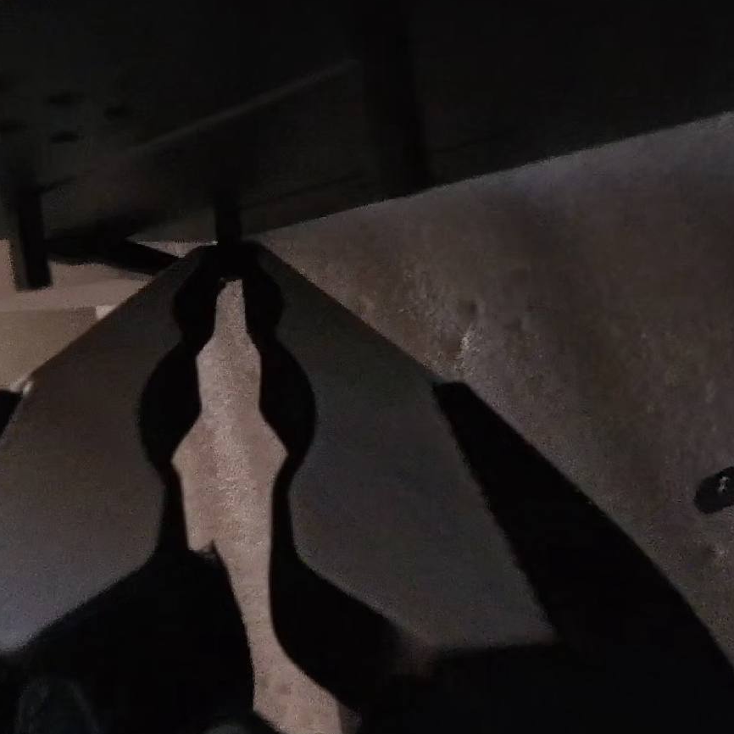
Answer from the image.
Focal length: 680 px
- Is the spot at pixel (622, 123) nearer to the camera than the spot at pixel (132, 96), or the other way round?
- the spot at pixel (132, 96)
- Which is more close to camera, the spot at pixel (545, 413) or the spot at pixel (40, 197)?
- the spot at pixel (40, 197)
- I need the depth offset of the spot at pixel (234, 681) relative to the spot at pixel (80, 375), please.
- 93 millimeters
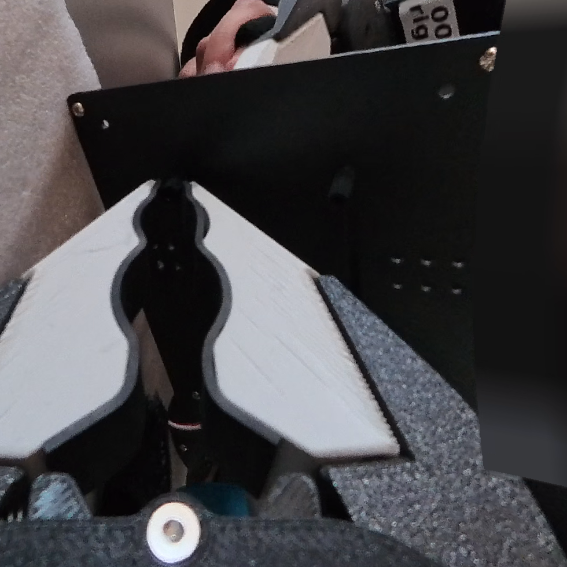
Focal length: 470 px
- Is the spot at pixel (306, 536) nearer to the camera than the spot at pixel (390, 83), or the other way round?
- the spot at pixel (306, 536)
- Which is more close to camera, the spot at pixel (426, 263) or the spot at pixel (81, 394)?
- the spot at pixel (81, 394)
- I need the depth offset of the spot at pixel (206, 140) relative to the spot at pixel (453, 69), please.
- 25 millimeters
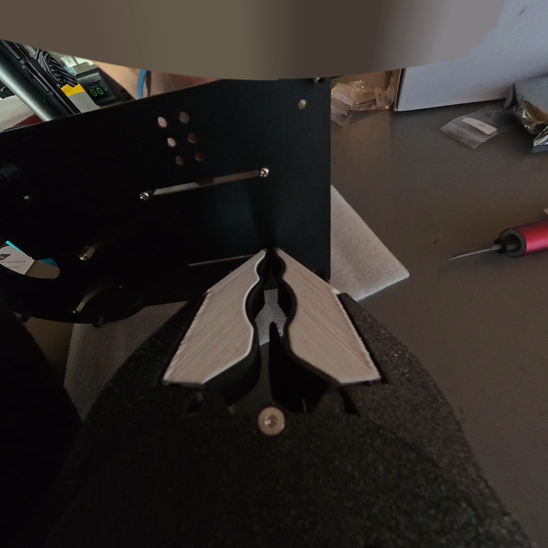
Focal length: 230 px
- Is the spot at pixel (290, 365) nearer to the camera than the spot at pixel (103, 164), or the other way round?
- the spot at pixel (290, 365)
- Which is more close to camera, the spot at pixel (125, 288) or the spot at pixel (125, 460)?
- the spot at pixel (125, 460)
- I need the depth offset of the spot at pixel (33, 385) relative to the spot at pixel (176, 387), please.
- 72 millimeters
